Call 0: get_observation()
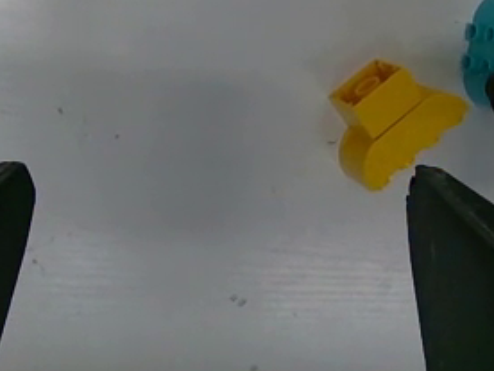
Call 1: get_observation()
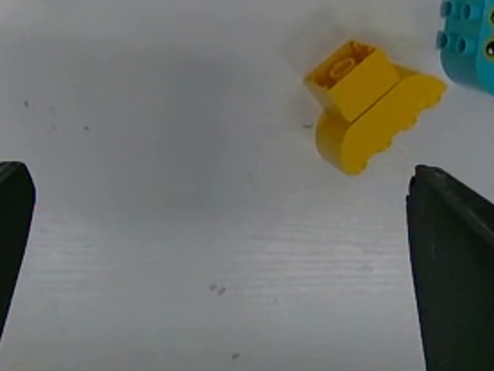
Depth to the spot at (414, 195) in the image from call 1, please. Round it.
6 inches.

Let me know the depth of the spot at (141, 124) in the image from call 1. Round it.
Close to 13 inches.

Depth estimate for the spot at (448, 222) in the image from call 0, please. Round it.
The camera is 5 inches from the spot at (448, 222) in the image from call 0.

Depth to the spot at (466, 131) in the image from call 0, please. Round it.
Roughly 15 inches.

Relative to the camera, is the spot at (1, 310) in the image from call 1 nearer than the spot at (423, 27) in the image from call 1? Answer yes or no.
Yes.

